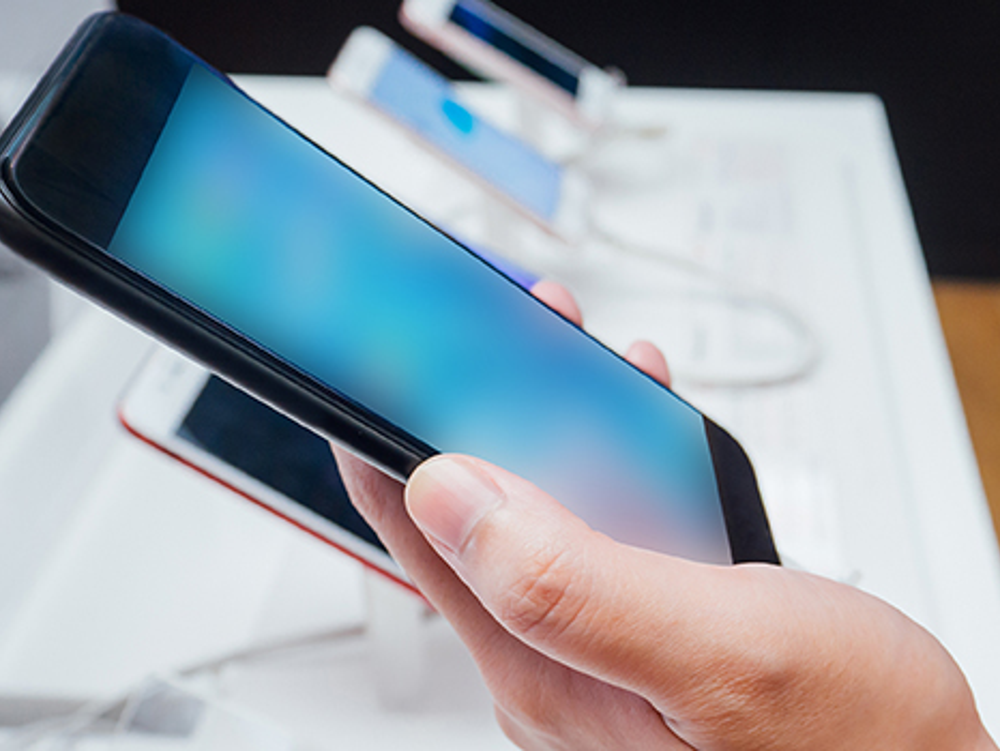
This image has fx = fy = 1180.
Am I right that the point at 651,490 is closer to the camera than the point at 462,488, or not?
No.
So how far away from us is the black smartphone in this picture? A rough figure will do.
~20cm.
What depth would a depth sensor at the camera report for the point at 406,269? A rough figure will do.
~21cm.
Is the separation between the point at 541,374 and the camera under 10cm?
No.
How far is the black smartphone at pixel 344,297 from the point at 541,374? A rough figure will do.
~4cm.
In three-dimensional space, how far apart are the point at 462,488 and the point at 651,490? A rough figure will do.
~6cm.
